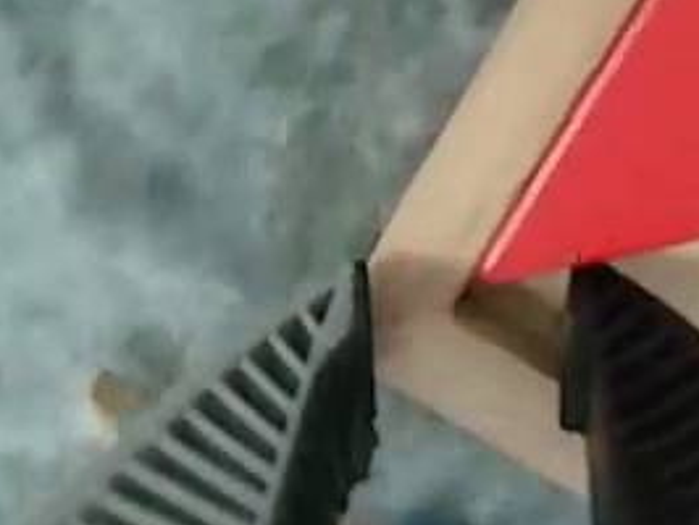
Operator: How far is the spot at pixel <282, 61> to the spot at pixel <613, 379>?
A. 2.5 centimeters
B. 4.4 centimeters
Robot: B.
Operator: How far away does the spot at pixel <174, 363> sit from the point where this was shot?
A. 13.0 centimeters
B. 39.0 centimeters
C. 22.5 centimeters
Robot: A.
Operator: What is the direct line distance between the spot at pixel <174, 363> and the spot at pixel <19, 431>? Report lengths in cm.
Robot: 1.9 centimeters
Operator: Say the depth of the spot at pixel <266, 400>.
A. 10.4 centimeters
B. 18.0 centimeters
Robot: A.
Operator: Using depth, how far is the spot at pixel <356, 182> from the spot at pixel <38, 82>?
A. 1.9 centimeters
B. 0.6 centimeters
C. 3.2 centimeters
D. 1.1 centimeters
Robot: C.
